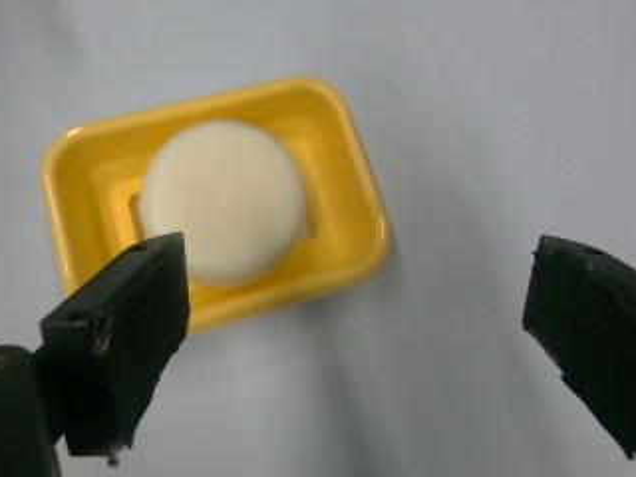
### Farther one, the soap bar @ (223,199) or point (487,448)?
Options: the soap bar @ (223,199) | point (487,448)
point (487,448)

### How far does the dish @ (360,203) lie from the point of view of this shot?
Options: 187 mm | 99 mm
187 mm

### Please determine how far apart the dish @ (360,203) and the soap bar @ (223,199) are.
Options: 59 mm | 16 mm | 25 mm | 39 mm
59 mm

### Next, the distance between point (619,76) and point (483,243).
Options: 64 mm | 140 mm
140 mm

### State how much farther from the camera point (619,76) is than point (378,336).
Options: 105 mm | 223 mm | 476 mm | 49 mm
49 mm

